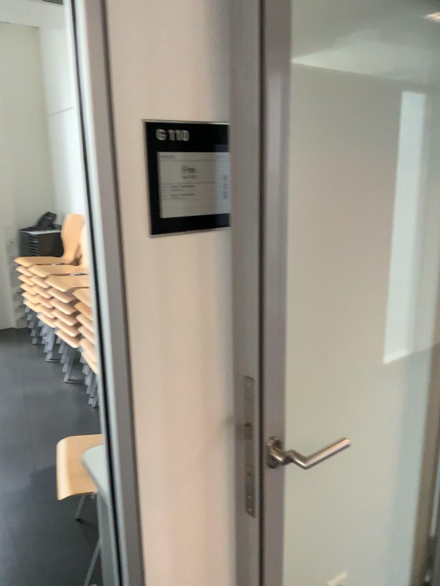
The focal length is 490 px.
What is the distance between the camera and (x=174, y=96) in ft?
3.03

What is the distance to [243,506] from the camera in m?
1.08

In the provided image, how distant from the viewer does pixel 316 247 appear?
1212 mm

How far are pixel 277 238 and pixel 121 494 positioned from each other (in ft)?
2.10

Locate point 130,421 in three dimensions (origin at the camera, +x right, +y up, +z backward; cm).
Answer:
(-18, -28, -102)

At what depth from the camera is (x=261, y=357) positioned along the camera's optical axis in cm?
97

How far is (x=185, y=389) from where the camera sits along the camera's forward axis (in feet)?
3.50

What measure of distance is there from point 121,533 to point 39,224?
170cm

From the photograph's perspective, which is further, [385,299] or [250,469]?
[385,299]

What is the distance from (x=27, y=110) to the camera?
232 centimetres

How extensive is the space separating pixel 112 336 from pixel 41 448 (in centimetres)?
212

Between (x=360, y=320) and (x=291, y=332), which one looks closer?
(x=291, y=332)

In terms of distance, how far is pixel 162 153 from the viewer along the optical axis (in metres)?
0.93

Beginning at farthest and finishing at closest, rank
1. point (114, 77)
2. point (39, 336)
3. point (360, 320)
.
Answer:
point (39, 336) → point (360, 320) → point (114, 77)

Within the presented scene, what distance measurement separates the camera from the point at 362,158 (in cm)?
125

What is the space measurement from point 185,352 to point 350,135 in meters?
0.68

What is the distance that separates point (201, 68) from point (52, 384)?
2071 mm

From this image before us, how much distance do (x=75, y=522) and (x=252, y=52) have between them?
2.23 meters

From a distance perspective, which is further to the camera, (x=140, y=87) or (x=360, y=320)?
(x=360, y=320)

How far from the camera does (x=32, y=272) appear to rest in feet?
7.99

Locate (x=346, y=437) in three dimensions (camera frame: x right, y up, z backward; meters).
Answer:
(0.37, -0.44, -1.42)

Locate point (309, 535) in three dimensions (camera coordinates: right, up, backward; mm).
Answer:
(265, -732, -1431)

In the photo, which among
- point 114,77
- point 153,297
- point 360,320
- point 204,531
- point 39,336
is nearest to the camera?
point 114,77
